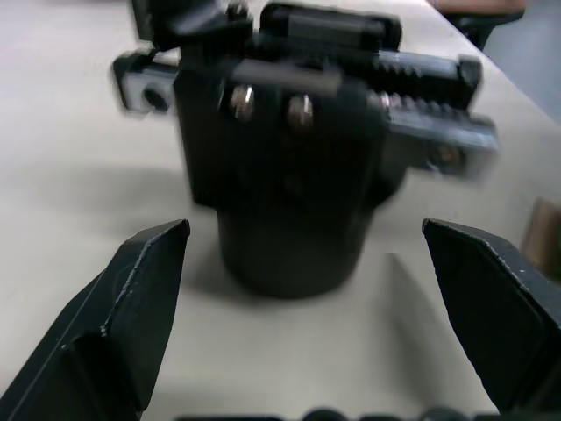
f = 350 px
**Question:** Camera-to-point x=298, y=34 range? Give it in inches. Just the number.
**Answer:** 3.5

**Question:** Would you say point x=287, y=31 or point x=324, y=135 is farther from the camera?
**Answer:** point x=287, y=31

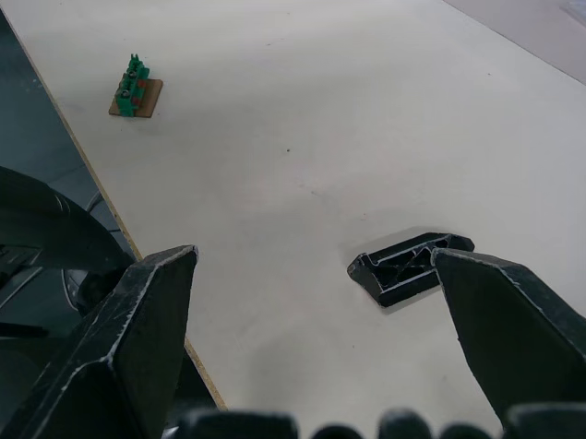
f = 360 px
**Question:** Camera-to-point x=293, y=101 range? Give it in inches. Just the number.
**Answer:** 10.0

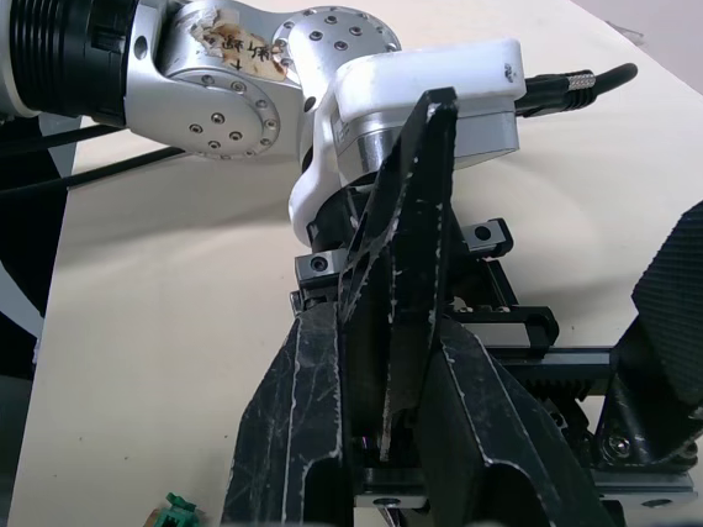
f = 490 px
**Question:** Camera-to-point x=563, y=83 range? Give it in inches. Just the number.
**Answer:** 5.0

